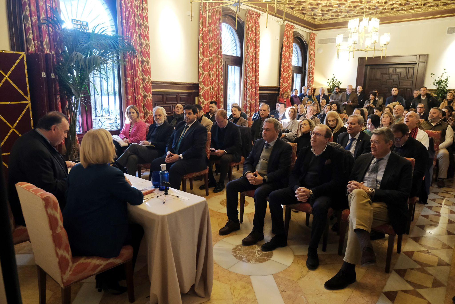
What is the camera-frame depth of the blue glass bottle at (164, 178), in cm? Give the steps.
Edges: (163, 163), (164, 189)
Physical span across the view ≈ 21.5 cm
Apparent span = √((164 − 163)² + (189 − 163)²) = 26 px
Focal length ≈ 300 px
Depth = focal length × physical span / apparent span = 300 × 21.5 / 26 = 248.1 cm
